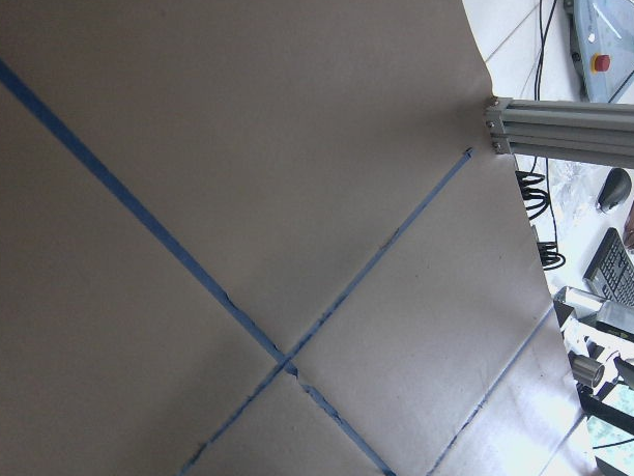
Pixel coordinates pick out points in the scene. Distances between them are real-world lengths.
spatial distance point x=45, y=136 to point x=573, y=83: 89 cm
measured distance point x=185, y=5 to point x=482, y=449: 80 cm
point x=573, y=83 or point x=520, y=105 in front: Point x=520, y=105
